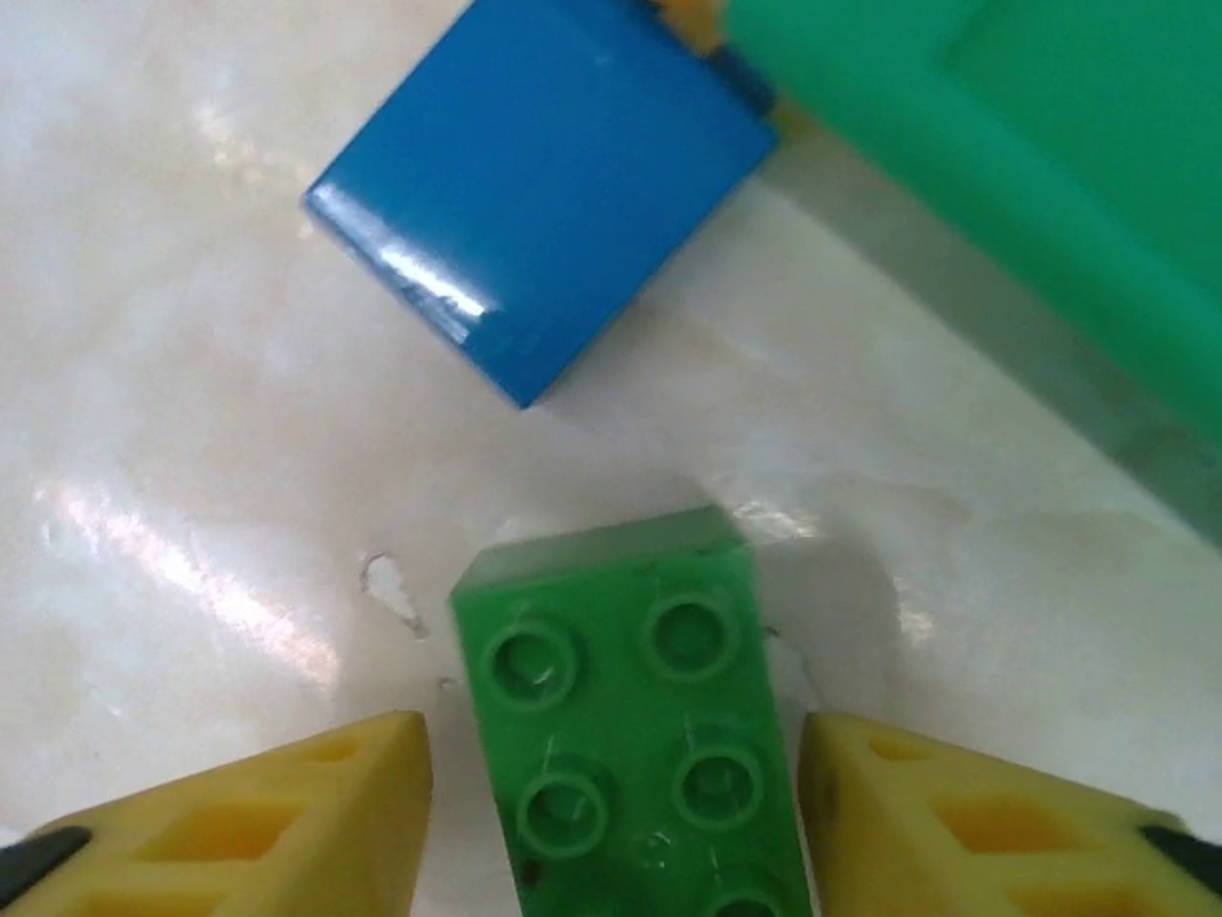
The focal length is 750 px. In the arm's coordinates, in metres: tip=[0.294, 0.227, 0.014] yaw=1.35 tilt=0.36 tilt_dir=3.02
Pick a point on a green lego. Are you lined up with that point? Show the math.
Green lego: pixel (621, 736)
Going straight down, the gripper lands at: (616, 750)
Error right in the image ~ 0.001 m
Error up in the image ~ 0.009 m
Image right, in the arm's axes = (cos(yaw), sin(yaw)) = (cos(1.35), sin(1.35)) = (0.219, 0.976)
Image up, in the arm's axes = (-sin(yaw), cos(yaw)) = (-0.976, 0.219)
Move = error right * image right + error up * image up = 0.001 * (0.219, 0.976) + 0.009 * (-0.976, 0.219) = (-0.009, 0.003) m
Target = tip + move = (0.294, 0.227) + (-0.009, 0.003) = (0.285, 0.230) m
Length of the move = sqrt((-0.009)**2 + 0.003**2) = 0.009 m
Lined up (within 0.02 m)? 0.009 < 0.02, so yes
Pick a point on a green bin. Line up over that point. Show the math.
Green bin: pixel (1032, 172)
Going straight down, the gripper lands at: (616, 750)
Error right in the image ~ 0.032 m
Error up in the image ~ 0.060 m
Image right, in the arm's axes = (cos(yaw), sin(yaw)) = (cos(1.35), sin(1.35)) = (0.219, 0.976)
Image up, in the arm's axes = (-sin(yaw), cos(yaw)) = (-0.976, 0.219)
Move = error right * image right + error up * image up = 0.032 * (0.219, 0.976) + 0.060 * (-0.976, 0.219) = (-0.052, 0.044) m
Target = tip + move = (0.294, 0.227) + (-0.052, 0.044) = (0.242, 0.271) m
Length of the move = sqrt((-0.052)**2 + 0.044**2) = 0.068 m
Lined up before the move (within 0.02 m)? 0.068 >= 0.02, so no
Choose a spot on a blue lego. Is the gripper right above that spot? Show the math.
Blue lego: pixel (545, 191)
Going straight down, the gripper lands at: (616, 750)
Error right in the image ~ -0.007 m
Error up in the image ~ 0.065 m
Image right, in the arm's axes = (cos(yaw), sin(yaw)) = (cos(1.35), sin(1.35)) = (0.219, 0.976)
Image up, in the arm's axes = (-sin(yaw), cos(yaw)) = (-0.976, 0.219)
Move = error right * image right + error up * image up = -0.007 * (0.219, 0.976) + 0.065 * (-0.976, 0.219) = (-0.065, 0.007) m
Target = tip + move = (0.294, 0.227) + (-0.065, 0.007) = (0.229, 0.234) m
Length of the move = sqrt((-0.065)**2 + 0.007**2) = 0.065 m
Lined up (within 0.02 m)? 0.065 >= 0.02, so no
